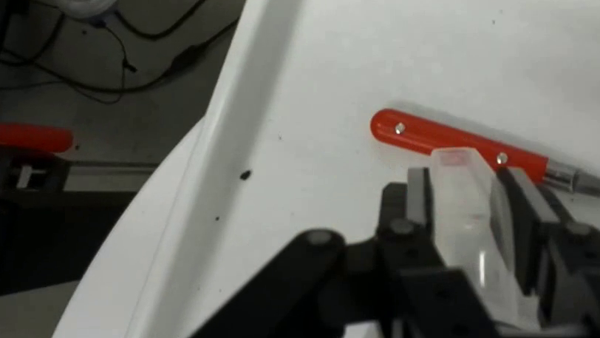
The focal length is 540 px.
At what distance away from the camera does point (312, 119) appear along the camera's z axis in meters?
0.287

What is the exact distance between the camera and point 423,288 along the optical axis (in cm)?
9.8

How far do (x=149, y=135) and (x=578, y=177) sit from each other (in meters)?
1.062

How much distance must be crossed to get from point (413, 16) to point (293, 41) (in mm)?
65

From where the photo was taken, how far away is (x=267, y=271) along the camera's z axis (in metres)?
0.111

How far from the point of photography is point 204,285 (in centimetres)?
30.7

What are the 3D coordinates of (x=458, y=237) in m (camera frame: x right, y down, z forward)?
(0.042, 0.018, 0.141)

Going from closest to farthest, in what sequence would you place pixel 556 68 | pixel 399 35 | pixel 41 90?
pixel 556 68, pixel 399 35, pixel 41 90

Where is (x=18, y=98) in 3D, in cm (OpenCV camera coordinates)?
(-64.2, -16.3, 132.2)

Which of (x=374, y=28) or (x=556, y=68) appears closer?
(x=556, y=68)

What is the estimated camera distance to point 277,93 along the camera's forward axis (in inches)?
11.57

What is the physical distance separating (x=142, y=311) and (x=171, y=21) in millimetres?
987

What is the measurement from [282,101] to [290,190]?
0.048 metres

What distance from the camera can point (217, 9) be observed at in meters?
1.143

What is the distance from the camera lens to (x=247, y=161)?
0.983 feet

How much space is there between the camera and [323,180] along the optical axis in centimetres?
28.4

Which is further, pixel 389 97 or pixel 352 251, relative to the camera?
pixel 389 97
